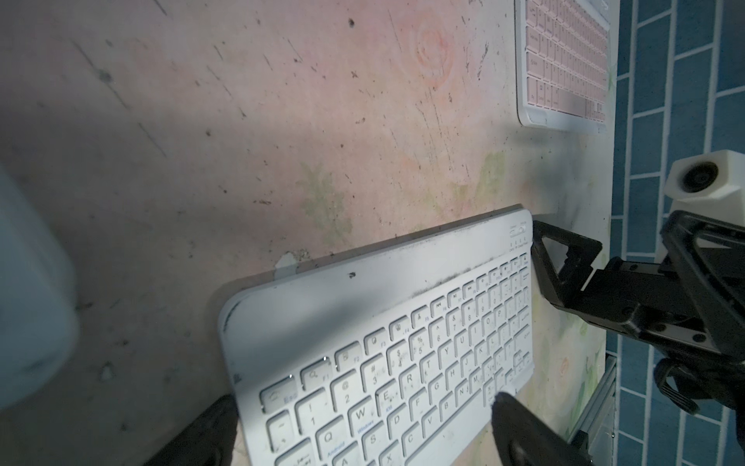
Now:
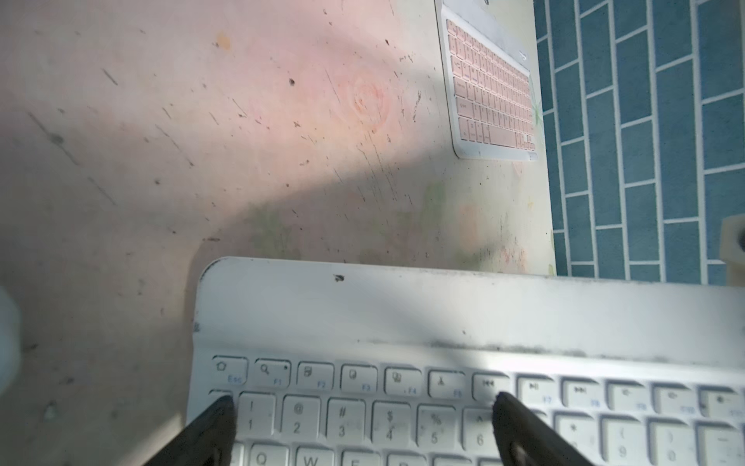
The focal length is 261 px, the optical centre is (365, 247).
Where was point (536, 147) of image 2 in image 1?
[606, 118]
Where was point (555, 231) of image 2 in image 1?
[614, 217]
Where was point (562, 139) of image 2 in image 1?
[636, 110]
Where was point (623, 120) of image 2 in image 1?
[720, 87]
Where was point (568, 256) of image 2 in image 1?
[624, 247]
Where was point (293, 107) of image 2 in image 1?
[351, 54]
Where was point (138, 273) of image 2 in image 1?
[189, 233]
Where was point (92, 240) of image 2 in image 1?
[144, 195]
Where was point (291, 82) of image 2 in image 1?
[351, 22]
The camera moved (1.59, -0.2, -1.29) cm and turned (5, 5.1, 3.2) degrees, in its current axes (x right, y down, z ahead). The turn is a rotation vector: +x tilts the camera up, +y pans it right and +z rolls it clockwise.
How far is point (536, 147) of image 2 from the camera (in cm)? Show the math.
Same point in image 1: (606, 118)
Lens distortion: small, but non-square pixels can throw off triangulation
Estimated depth ≈ 41.7 cm
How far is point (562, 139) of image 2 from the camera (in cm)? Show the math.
Same point in image 1: (636, 110)
Lens distortion: small, but non-square pixels can throw off triangulation
Estimated depth ≈ 49.6 cm
